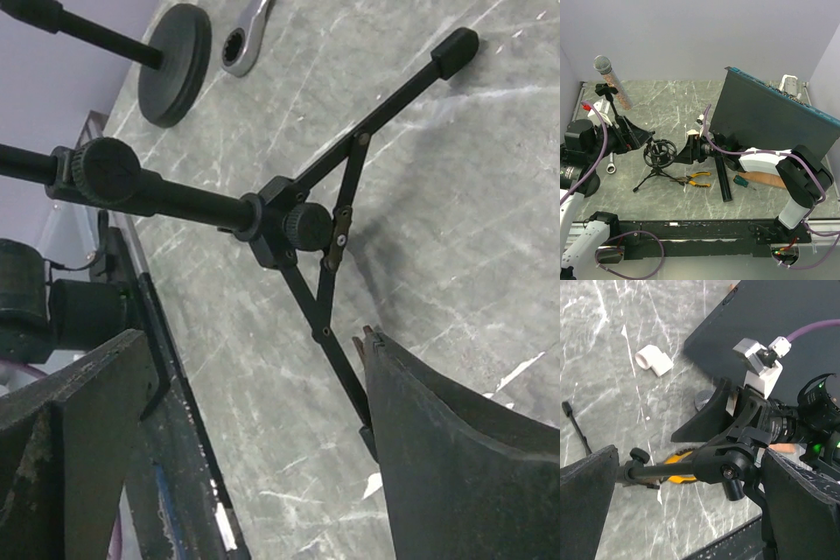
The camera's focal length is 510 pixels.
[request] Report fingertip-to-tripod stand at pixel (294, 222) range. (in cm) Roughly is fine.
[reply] 9
